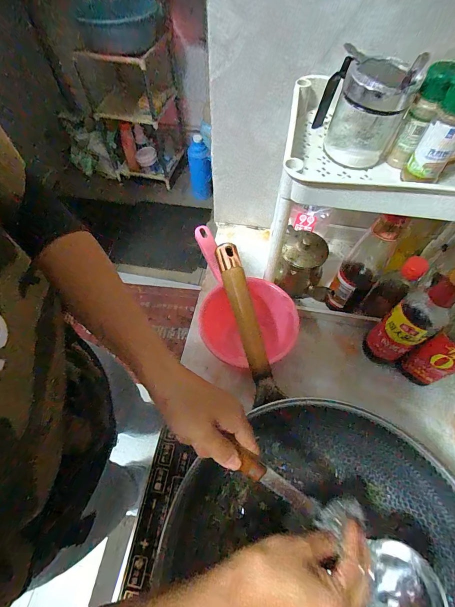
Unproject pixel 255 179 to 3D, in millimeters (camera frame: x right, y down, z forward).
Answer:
(57, -249, 580)

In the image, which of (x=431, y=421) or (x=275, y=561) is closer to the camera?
(x=275, y=561)

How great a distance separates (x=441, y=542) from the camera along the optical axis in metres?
0.316

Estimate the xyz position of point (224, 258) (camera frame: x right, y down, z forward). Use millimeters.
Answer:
(-4, -62, 399)

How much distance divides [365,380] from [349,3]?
21.36 inches

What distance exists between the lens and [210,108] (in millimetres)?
492

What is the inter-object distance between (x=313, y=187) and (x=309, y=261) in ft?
0.621

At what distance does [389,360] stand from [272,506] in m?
0.293

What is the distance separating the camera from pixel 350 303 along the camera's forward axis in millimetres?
523

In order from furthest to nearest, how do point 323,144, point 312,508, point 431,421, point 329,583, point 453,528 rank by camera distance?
point 431,421, point 323,144, point 453,528, point 312,508, point 329,583

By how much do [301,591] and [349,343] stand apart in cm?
38.0

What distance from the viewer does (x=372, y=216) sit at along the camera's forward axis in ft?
1.899

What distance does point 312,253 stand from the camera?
0.493m

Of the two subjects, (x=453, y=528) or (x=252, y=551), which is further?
(x=453, y=528)

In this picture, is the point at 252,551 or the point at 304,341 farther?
the point at 304,341

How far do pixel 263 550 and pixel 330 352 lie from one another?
0.358 m

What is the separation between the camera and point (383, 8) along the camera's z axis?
0.362m

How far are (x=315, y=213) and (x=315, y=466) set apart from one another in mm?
457

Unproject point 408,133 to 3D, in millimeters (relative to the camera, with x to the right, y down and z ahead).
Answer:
(212, -199, 339)

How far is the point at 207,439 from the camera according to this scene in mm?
243

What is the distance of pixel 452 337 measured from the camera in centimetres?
38.7

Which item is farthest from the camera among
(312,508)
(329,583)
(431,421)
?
(431,421)

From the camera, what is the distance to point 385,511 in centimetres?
35.4
